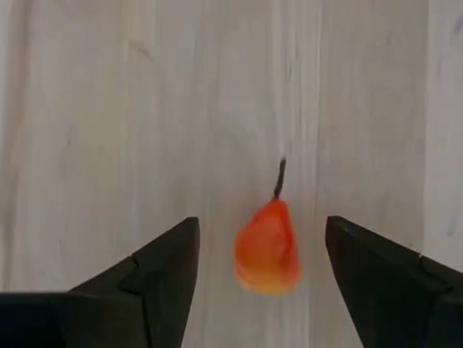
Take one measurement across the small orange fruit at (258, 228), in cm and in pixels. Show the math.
Physical size ≈ 2.1 cm
Endpoints: (238, 231), (291, 224)
Apparent size = √((291 - 238)² + (231 - 224)²) = 53 px
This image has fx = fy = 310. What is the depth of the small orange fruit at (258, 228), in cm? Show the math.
Depth = focal length × physical size / apparent size = 310 × 2.1 / 53 = 12.3 cm
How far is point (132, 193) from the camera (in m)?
0.14
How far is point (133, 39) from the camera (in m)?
0.15
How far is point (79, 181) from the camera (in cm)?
14.4
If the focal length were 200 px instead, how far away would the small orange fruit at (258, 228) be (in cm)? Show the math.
Depth = focal length × physical size / apparent size = 200 × 2.1 / 53 = 7.9 cm
